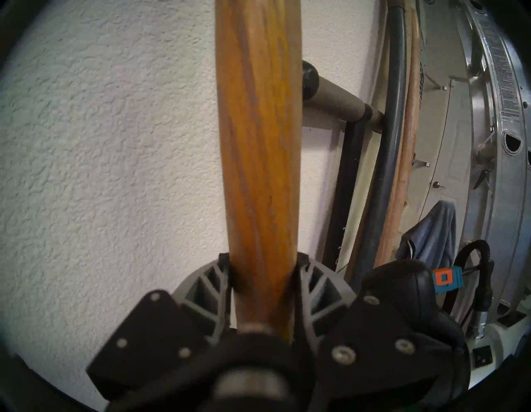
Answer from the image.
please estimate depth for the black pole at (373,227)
31.1 cm
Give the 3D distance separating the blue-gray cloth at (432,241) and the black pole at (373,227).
69.3 cm
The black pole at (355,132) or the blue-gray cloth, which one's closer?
the black pole
